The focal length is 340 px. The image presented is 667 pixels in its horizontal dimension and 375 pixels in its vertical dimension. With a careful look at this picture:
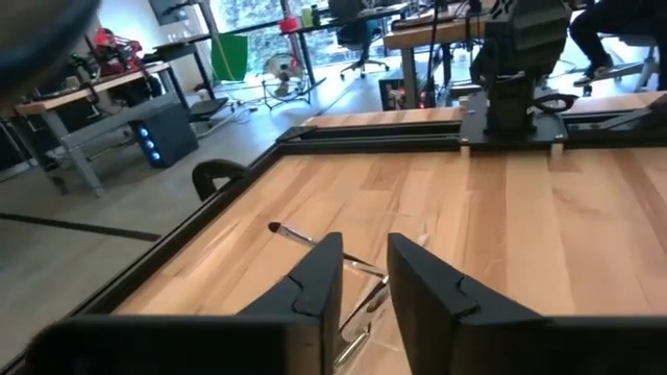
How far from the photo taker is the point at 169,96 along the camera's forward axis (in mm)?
3475

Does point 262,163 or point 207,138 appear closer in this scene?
point 262,163

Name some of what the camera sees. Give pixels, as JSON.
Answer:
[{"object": "brush", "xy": [314, 242]}]

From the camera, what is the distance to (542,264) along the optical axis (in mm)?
278

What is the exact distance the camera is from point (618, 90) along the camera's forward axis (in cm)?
235.6

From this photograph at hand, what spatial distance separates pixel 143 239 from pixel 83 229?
0.695 m

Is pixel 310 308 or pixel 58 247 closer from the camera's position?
pixel 310 308

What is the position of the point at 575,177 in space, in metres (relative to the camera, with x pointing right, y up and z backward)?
(0.263, 0.014, -0.366)

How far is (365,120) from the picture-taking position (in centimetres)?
65.8

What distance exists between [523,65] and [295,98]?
4059 millimetres

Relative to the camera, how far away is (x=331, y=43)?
171.93 inches

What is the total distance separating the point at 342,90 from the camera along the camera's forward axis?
4220 millimetres

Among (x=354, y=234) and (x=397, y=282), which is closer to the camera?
(x=397, y=282)

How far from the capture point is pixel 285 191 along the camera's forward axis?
1.605 feet

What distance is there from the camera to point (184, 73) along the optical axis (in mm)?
4365

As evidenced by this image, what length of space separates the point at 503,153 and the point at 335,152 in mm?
254

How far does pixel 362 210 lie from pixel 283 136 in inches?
11.39

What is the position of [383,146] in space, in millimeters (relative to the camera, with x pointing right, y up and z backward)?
(74, 69, -526)
